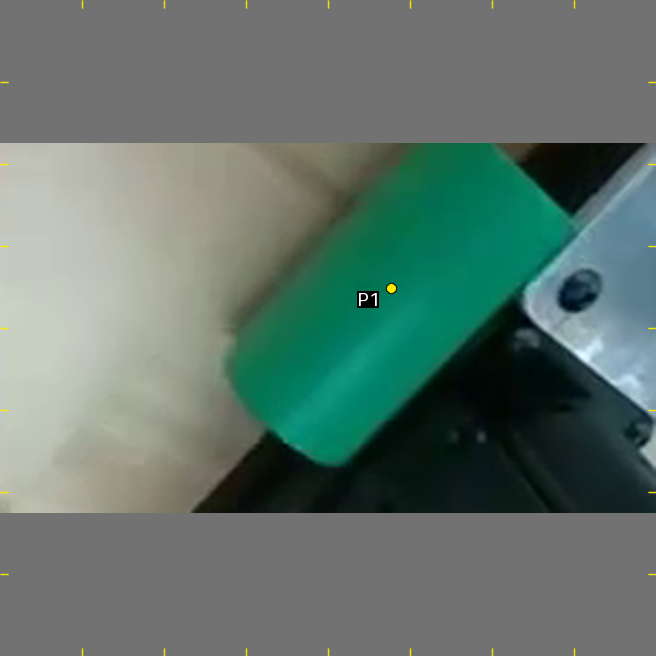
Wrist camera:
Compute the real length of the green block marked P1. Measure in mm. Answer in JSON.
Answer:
{"value_mm": 61}
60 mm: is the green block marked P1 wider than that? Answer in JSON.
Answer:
{"value": false}
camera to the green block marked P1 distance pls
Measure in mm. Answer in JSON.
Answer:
{"value_mm": 161}
